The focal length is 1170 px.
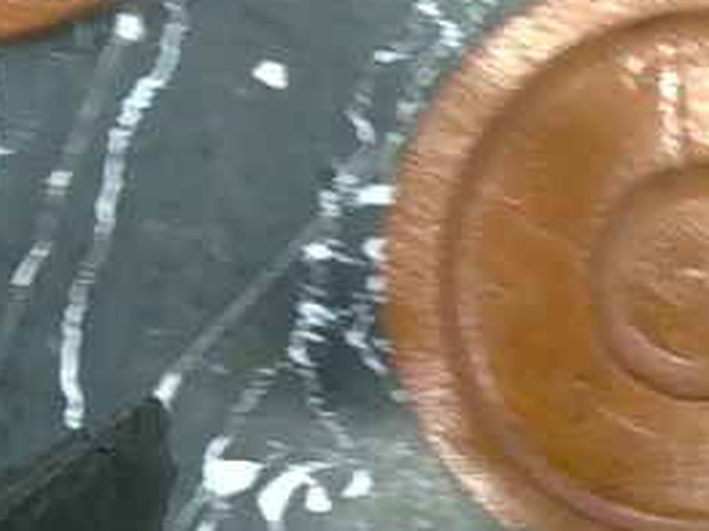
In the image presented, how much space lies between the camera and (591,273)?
0.195 meters

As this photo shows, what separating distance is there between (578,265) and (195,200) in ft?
0.230

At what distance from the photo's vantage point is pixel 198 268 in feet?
0.716

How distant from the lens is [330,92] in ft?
0.685

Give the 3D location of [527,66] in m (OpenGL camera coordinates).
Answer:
(0.029, 0.033, -0.190)

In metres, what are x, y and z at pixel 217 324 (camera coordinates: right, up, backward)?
(-0.024, -0.011, -0.219)

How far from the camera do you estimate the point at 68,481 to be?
12.2 centimetres

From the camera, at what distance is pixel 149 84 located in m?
0.216

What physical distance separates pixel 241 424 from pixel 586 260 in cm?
7.2

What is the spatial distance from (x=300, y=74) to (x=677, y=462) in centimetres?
9.4

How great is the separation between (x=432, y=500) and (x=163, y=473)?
7.3 cm

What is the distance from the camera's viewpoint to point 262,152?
0.213 metres

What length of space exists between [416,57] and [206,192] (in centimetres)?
4.5

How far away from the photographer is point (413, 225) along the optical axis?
19.9cm

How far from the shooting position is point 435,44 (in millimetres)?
203

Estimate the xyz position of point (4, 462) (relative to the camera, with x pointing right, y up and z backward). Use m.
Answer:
(-0.065, -0.037, -0.232)

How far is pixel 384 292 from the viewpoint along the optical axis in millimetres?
202

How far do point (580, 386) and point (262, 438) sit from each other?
0.061 metres
